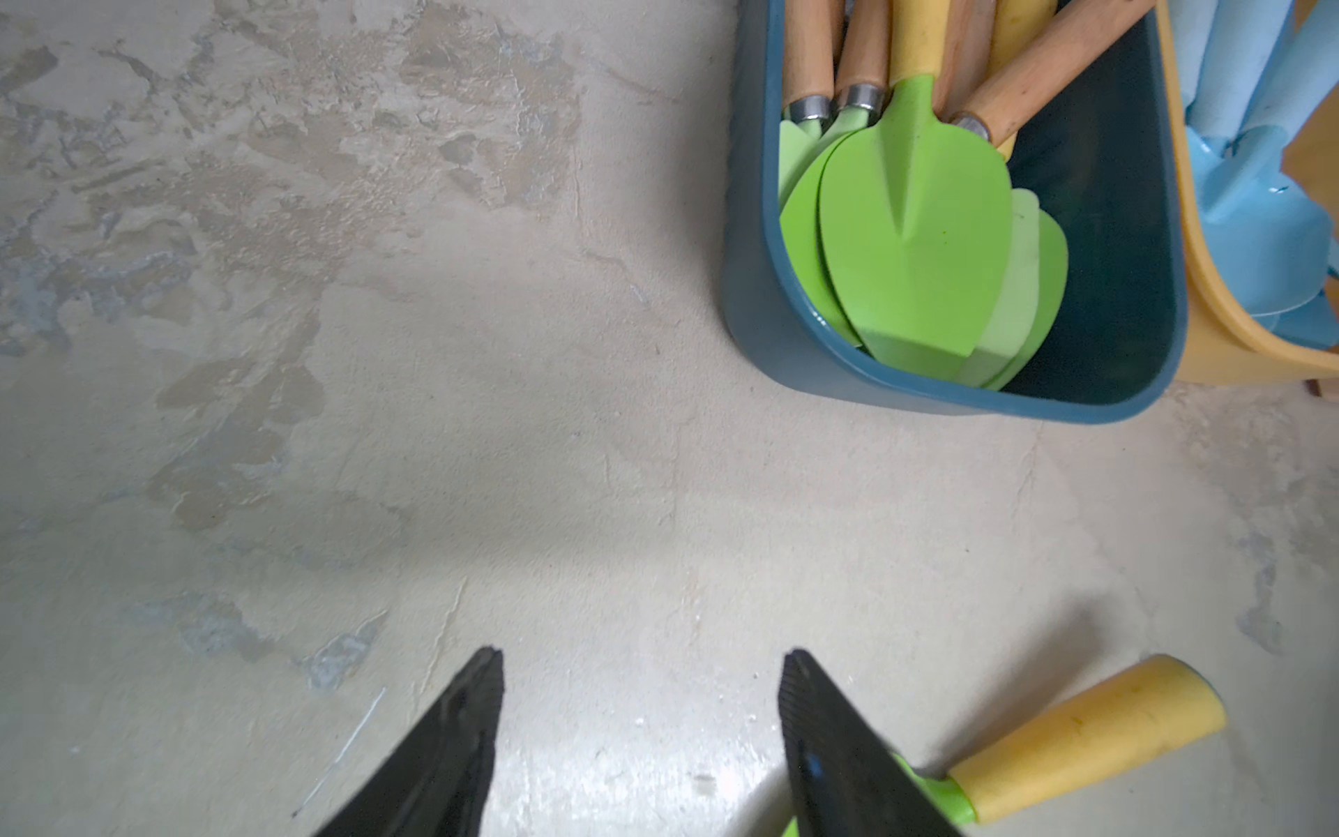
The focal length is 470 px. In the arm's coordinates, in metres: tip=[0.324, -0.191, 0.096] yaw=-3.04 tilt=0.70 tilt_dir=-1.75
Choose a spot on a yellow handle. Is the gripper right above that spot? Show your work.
Yellow handle: at (1087, 732)
Spot straight below the gripper: (601, 599)
Offset right in the picture ≈ 0.182 m
Offset up in the picture ≈ -0.048 m
Picture right, in the arm's axes = (cos(yaw), sin(yaw)) = (cos(-3.04), sin(-3.04)) = (-0.995, -0.101)
Picture up, in the arm's axes = (-sin(yaw), cos(yaw)) = (0.101, -0.995)
Move = offset right * picture right + offset up * picture up = 0.182 * (-0.995, -0.101) + (-0.048) * (0.101, -0.995) = (-0.186, 0.029) m
New position = tip + move = (0.324, -0.191) + (-0.186, 0.029) = (0.138, -0.162) m
Distance to move = sqrt((-0.186)^2 + 0.029^2) = 0.188 m
Lined up (within 0.02 m)? 0.188 >= 0.02, so no
